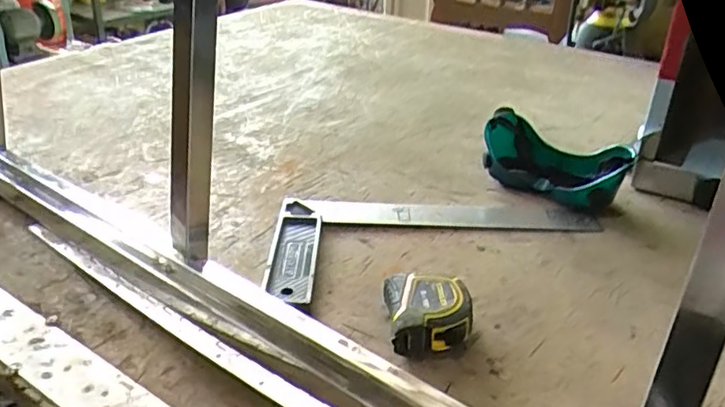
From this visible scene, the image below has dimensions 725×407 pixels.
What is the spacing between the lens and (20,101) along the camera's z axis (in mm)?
949

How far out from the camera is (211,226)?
2.151ft

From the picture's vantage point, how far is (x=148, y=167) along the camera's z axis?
779mm

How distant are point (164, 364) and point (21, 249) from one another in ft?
0.792

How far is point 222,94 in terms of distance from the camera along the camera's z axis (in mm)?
1072

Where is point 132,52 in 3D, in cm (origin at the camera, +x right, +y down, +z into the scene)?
(-46.4, -30.5, 122.1)

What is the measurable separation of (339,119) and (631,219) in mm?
479

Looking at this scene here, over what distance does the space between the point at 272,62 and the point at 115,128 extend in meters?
0.515

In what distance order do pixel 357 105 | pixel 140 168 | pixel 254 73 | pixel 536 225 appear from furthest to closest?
pixel 254 73 → pixel 357 105 → pixel 140 168 → pixel 536 225

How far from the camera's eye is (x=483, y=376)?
475mm

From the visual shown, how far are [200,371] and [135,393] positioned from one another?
49 mm

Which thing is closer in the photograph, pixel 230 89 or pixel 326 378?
pixel 326 378

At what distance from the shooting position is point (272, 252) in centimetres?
61.4

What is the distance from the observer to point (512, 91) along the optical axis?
112.9 centimetres

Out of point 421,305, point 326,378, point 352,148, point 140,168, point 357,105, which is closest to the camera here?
point 326,378

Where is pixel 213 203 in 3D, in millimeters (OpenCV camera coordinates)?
(-173, 0, 705)

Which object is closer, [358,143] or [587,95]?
[358,143]

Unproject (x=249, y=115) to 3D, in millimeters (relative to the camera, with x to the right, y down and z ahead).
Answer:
(-181, -141, 968)

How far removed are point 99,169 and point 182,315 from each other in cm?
35.3

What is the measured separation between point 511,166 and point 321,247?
320 millimetres

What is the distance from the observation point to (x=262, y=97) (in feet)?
3.552

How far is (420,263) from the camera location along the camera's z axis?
61.3 centimetres

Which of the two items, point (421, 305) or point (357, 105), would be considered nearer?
point (421, 305)
